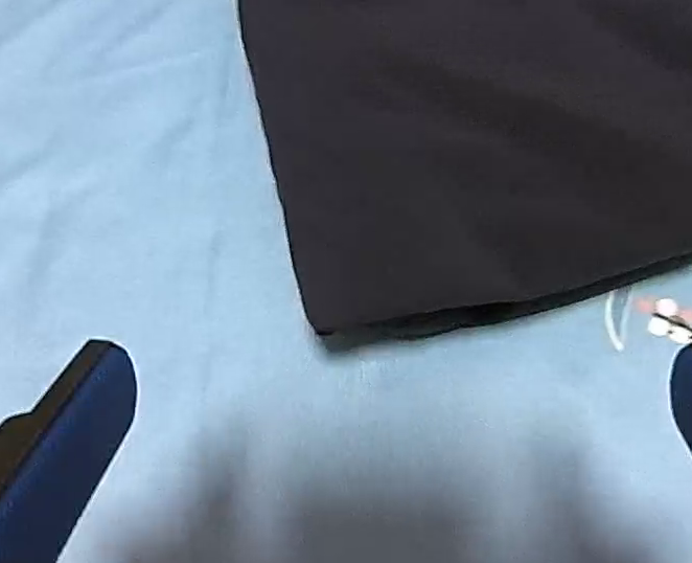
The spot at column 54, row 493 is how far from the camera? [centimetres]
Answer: The spot at column 54, row 493 is at a depth of 8.8 centimeters.
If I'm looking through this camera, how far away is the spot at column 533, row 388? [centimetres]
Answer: From the viewpoint of this photo, the spot at column 533, row 388 is 21.3 centimeters away.
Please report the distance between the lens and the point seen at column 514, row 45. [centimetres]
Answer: Seen from the camera, the point seen at column 514, row 45 lies at a depth of 22.1 centimeters.
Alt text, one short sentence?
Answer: A piece of dark fabric lies on a light blue cloth between two blue gripper fingers.
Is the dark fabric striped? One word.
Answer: No
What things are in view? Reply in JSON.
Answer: ["dark fabric", "light blue cloth with a printed design", "two blue gripper fingers"]
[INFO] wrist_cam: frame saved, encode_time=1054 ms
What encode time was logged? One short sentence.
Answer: The logged encode time was 1054 ms.
